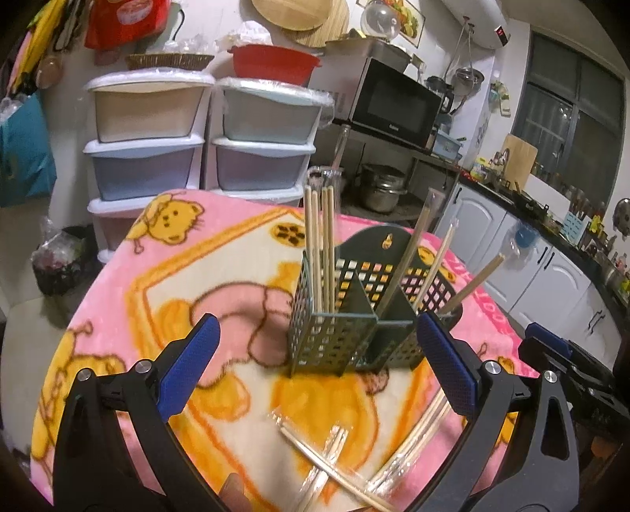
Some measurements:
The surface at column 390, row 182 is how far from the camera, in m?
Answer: approx. 1.04 meters
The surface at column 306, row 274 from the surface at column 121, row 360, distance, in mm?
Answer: approx. 234 millimeters
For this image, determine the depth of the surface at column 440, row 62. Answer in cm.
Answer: approx. 120 centimeters
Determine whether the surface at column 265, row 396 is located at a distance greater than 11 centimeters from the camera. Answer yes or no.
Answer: yes
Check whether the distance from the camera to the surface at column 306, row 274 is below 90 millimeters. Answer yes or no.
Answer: no
